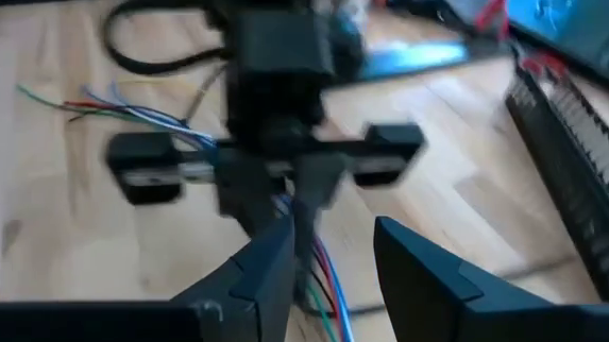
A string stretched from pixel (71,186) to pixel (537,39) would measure 62.5 cm.
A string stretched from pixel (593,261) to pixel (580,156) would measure 9.5 cm.
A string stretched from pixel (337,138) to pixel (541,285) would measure 21.1 cm.
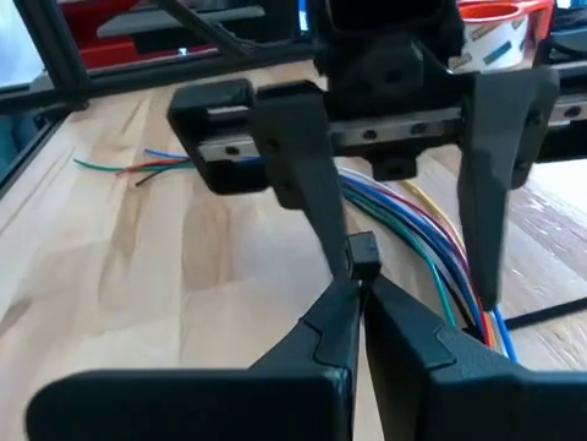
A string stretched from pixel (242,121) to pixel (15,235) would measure 19.8 cm.
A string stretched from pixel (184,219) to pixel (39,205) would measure 12.7 cm.
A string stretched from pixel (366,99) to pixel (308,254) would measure 8.8 cm.
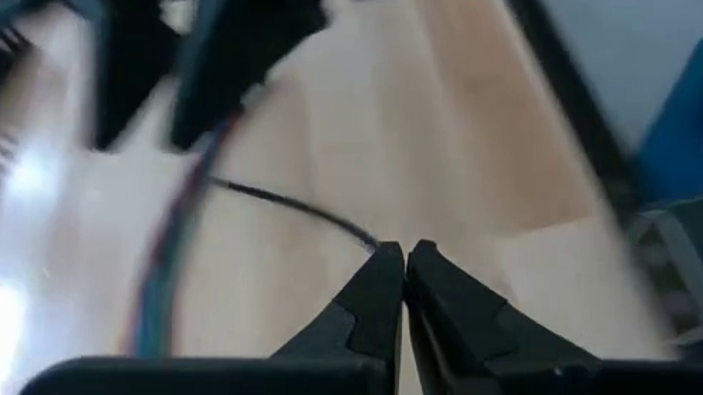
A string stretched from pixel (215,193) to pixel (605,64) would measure 24.4 cm.
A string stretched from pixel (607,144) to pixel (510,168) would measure 4.8 cm.
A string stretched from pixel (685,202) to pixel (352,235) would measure 15.0 cm.
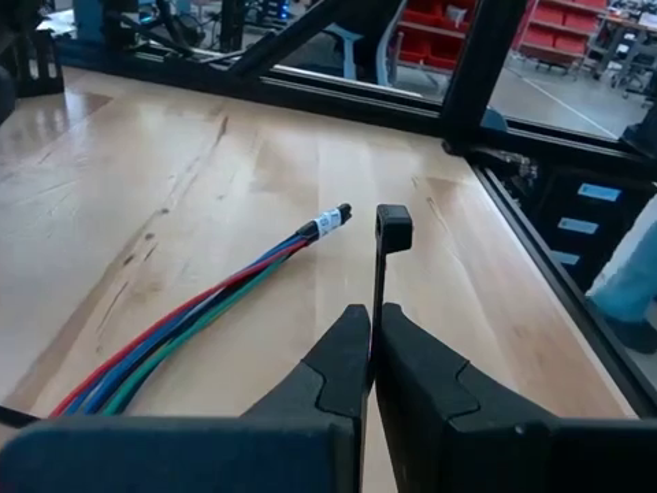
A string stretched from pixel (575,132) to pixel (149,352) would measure 52.9 cm.
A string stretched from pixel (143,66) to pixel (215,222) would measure 26.1 cm.
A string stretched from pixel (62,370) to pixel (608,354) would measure 23.9 cm.
